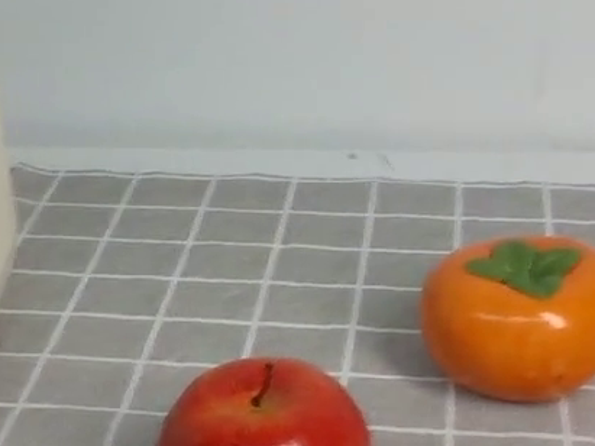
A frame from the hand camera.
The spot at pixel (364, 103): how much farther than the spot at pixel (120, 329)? In this image, the spot at pixel (364, 103) is behind the spot at pixel (120, 329) by roughly 4.9 in.
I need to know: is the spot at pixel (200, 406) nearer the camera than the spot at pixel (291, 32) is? yes
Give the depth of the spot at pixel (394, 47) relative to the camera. The distance from the camera to the spot at pixel (394, 47) comes out to 29.5 in.
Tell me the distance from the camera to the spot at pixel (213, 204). The picture puts the spot at pixel (213, 204) at a depth of 30.2 in.
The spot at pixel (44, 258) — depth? The camera is separated from the spot at pixel (44, 258) by 28.2 in.
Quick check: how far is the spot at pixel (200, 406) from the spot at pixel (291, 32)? In the real scene, the spot at pixel (200, 406) and the spot at pixel (291, 32) are separated by 13.1 in, point to point.
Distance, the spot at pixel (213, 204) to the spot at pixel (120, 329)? The real-world distance between the spot at pixel (213, 204) and the spot at pixel (120, 329) is approximately 5.5 in.
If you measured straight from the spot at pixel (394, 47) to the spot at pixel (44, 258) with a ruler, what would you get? distance from the spot at pixel (394, 47) to the spot at pixel (44, 258) is roughly 9.0 in
